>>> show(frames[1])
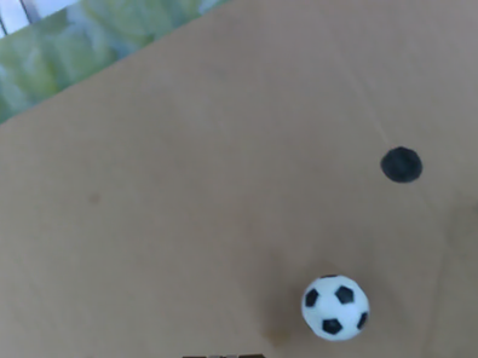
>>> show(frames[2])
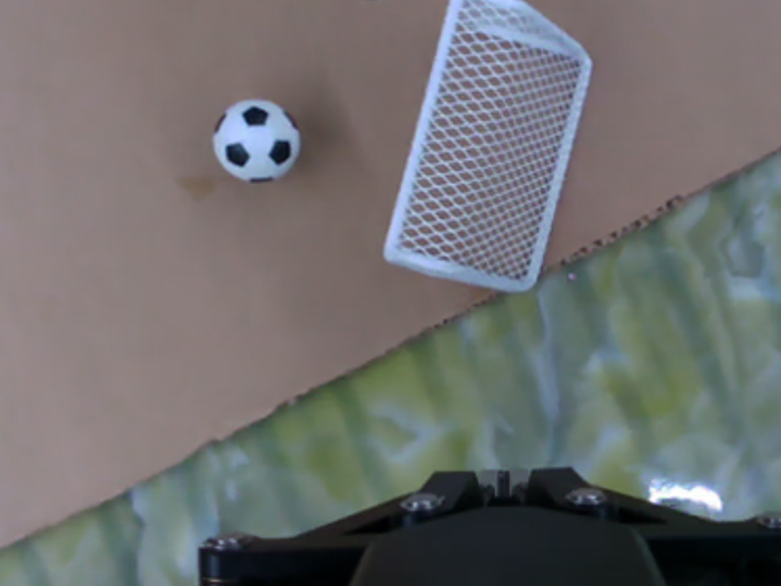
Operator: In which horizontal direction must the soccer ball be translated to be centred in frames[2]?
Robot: Right
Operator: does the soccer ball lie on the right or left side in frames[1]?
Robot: Right
